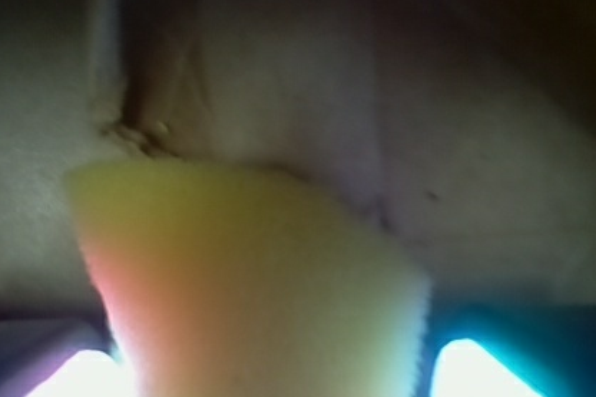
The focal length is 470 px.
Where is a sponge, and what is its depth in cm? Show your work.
Location: (257, 307)
Endpoints: (116, 338), (421, 338)
Size in pixels = 421 - 116 = 305 px
Actual size ~ 5.2 cm
Depth = focal length * actual size / size in pixels = 470 * 5.2 / 305 = 8.0 cm
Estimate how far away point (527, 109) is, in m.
0.080
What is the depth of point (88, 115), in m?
0.075
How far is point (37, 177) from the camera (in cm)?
7.6
